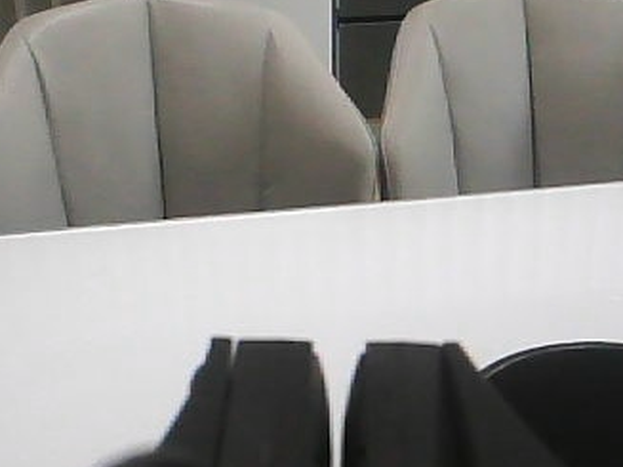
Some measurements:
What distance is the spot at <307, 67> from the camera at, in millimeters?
around 1093 mm
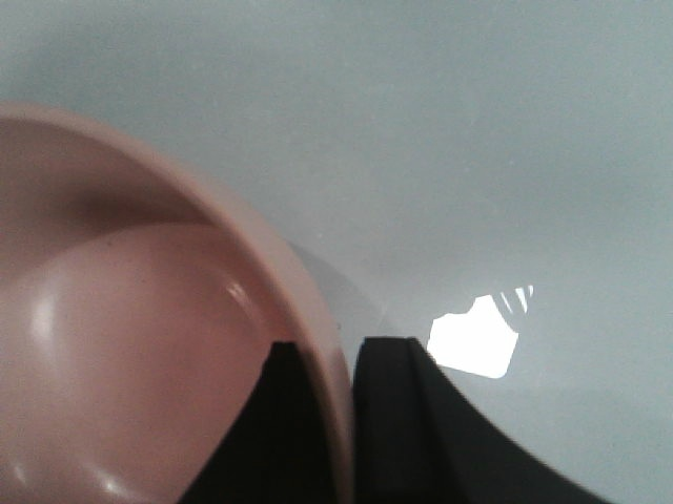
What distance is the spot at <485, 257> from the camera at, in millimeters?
around 151 mm
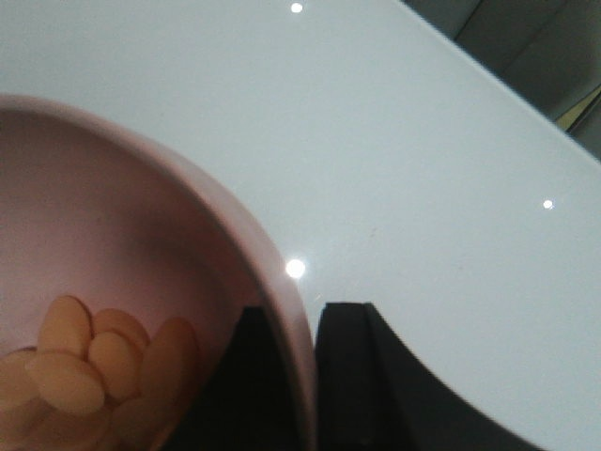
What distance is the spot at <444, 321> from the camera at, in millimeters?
around 374 mm
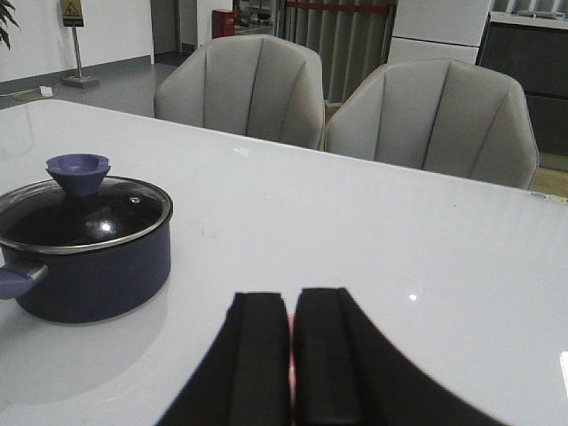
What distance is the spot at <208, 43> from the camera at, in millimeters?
around 1168 mm
